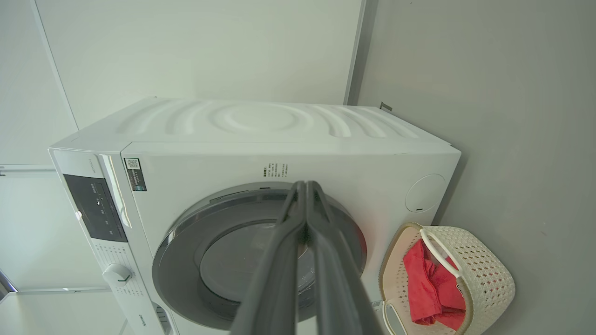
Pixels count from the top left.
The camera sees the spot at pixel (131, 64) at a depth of 30 inches.
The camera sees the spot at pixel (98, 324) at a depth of 39 inches.
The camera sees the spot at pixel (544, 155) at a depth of 12 inches.
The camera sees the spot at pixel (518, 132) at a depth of 13 inches.
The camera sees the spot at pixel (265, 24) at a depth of 30 inches.
